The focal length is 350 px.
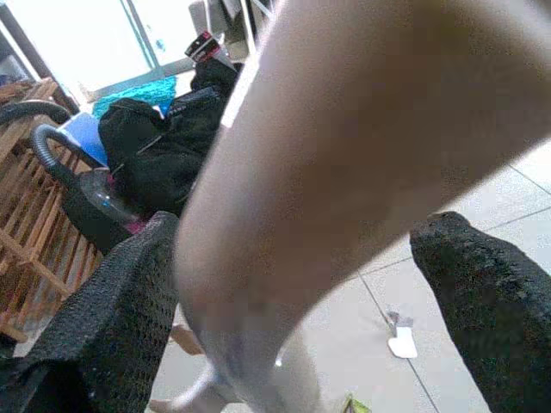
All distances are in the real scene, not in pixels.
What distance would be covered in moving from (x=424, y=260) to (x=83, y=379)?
0.261ft

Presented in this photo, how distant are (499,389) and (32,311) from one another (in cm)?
115.0

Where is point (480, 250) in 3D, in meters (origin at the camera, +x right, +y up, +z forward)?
(0.044, -0.010, 0.075)

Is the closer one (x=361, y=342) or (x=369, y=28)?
(x=369, y=28)

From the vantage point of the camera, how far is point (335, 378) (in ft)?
2.24

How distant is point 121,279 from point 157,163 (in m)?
0.81

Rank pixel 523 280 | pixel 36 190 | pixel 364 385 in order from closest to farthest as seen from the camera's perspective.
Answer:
pixel 523 280 → pixel 364 385 → pixel 36 190

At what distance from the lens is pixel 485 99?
6.5 cm

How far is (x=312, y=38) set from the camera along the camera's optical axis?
6.6 cm

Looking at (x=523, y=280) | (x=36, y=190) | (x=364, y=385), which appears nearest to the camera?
(x=523, y=280)

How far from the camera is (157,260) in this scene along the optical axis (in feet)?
0.26

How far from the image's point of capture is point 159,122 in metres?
0.91

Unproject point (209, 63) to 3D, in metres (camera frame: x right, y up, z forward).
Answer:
(-0.228, 0.478, 1.199)

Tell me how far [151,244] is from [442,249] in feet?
0.22

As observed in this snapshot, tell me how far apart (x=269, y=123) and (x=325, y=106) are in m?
0.01

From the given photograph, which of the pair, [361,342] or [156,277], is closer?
[156,277]

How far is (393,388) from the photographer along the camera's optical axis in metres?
0.65

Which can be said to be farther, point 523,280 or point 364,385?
point 364,385

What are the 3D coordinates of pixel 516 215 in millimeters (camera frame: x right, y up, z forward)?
(584, -32, 847)

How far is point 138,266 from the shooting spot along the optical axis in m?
0.07

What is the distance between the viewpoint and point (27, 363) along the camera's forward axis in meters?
0.06

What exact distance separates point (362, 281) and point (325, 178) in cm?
79.5

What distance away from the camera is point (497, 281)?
0.221ft
